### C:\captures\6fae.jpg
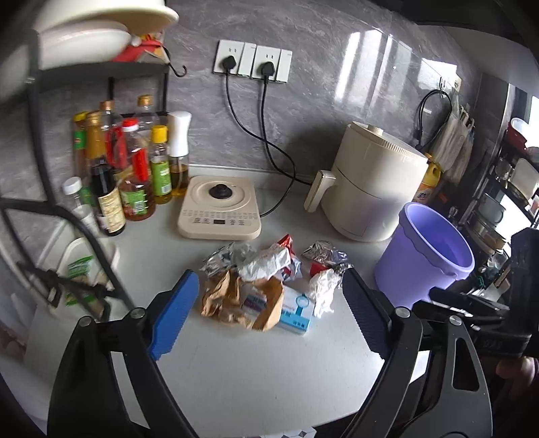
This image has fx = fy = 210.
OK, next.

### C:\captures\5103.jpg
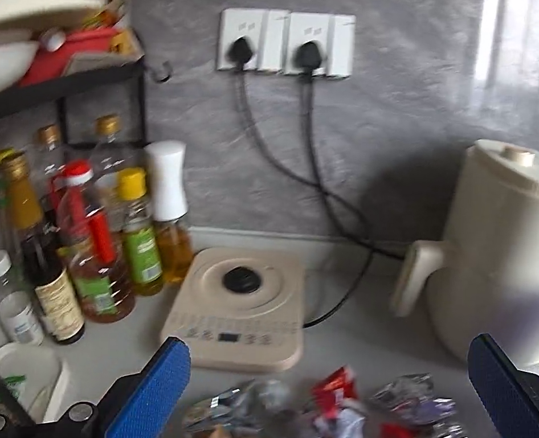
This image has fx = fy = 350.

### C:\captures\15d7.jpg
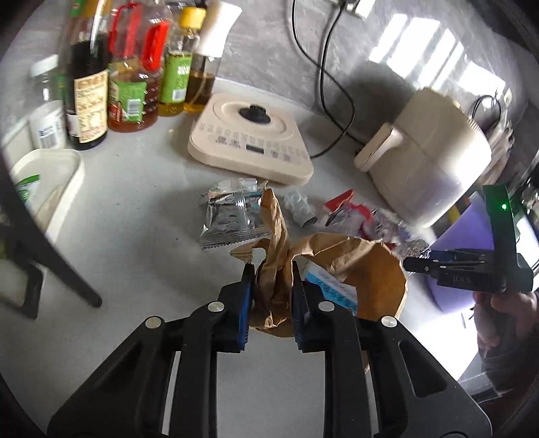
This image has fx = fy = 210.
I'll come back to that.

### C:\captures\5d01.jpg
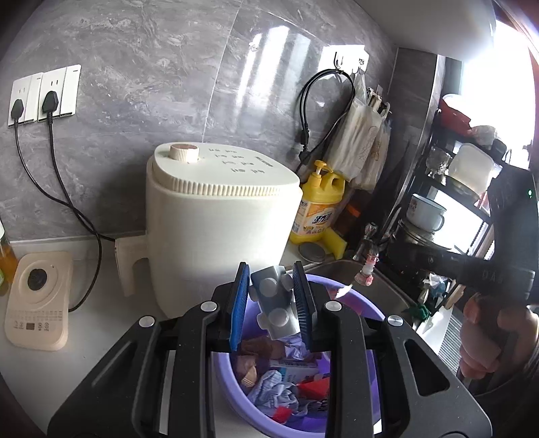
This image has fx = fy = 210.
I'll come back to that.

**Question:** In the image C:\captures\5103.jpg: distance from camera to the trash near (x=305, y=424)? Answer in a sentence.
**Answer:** The camera is 27.2 cm from the trash near (x=305, y=424).

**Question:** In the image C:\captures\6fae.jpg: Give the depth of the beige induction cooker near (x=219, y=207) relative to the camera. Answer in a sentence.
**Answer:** I'd estimate 44.1 cm.

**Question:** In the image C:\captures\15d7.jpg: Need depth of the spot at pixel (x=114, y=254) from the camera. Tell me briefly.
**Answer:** Depth: 13.5 cm.

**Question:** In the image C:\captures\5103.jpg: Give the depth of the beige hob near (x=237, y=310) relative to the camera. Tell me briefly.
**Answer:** Roughly 43.4 cm from the viewpoint.

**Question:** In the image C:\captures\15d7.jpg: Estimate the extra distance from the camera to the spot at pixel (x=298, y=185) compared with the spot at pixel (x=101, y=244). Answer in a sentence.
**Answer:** It's 15.0 cm farther away.

